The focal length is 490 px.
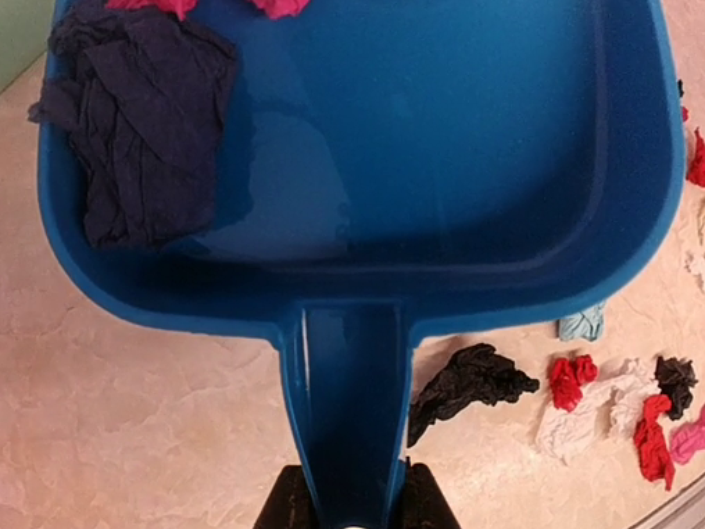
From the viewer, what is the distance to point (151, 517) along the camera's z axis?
9.36 inches

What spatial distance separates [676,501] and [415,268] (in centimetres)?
38.6

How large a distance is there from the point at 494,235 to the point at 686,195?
39.7 centimetres

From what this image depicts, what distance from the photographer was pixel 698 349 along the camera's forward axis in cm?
34.1

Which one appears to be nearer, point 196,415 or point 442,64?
point 442,64

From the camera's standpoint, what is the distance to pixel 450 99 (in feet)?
0.30

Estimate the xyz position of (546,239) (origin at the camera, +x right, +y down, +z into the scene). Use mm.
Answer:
(37, -5, 90)

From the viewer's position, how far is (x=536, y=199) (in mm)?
91

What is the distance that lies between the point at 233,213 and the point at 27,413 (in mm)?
235

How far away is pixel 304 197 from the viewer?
3.77 inches

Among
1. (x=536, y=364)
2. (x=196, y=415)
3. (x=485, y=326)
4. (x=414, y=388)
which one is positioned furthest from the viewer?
(x=536, y=364)

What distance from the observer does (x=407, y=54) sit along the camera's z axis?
0.302 feet

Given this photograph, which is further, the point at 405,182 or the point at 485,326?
the point at 405,182

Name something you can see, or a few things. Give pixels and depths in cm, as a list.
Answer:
- blue dustpan (458, 158): 9.3 cm
- table (71, 395): 24.2 cm

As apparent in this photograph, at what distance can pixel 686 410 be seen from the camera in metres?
0.33

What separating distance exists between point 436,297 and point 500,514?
266 millimetres

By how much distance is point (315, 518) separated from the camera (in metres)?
0.08

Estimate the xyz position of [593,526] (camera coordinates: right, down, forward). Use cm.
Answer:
(17.3, 19.1, 29.1)
